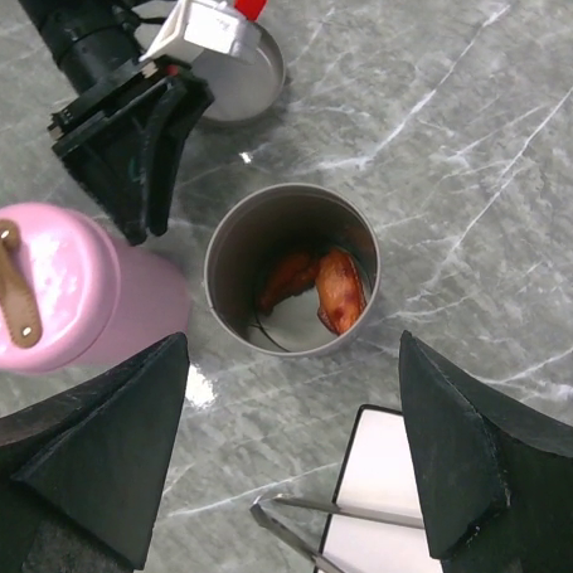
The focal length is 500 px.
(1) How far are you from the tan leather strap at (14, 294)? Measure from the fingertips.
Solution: 21.5 centimetres.
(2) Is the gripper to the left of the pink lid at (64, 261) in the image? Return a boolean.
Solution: False
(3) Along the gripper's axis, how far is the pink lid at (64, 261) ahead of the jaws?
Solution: 11.6 centimetres.
